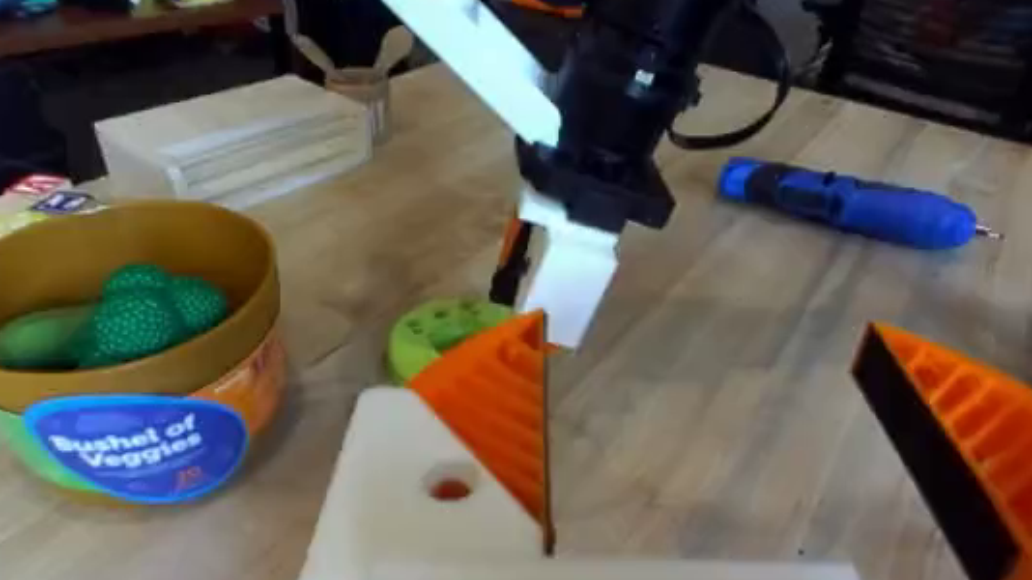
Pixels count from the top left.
object length the blue screwdriver (mm): 253
